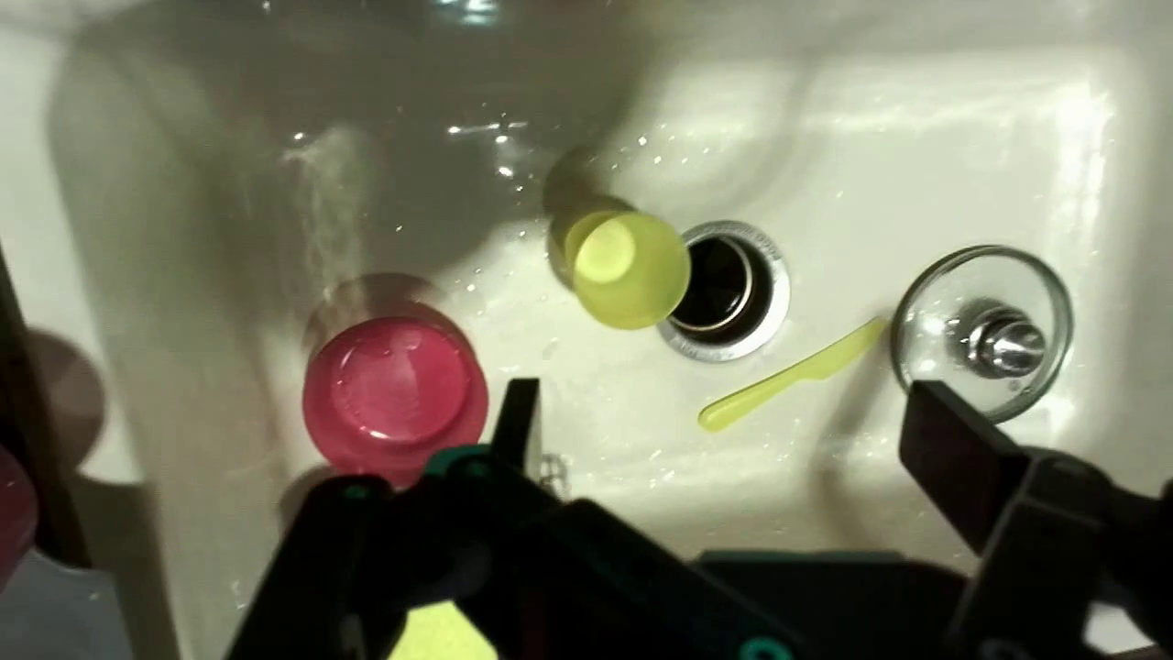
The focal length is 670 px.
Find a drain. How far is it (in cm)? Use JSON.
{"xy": [727, 317], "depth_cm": 53.1}
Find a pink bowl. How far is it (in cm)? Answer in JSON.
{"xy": [397, 392], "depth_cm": 46.4}
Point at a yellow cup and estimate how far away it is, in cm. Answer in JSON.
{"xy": [629, 262], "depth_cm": 41.9}
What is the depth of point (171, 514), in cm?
34.0
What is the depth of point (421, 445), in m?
0.475
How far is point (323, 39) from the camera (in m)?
0.422
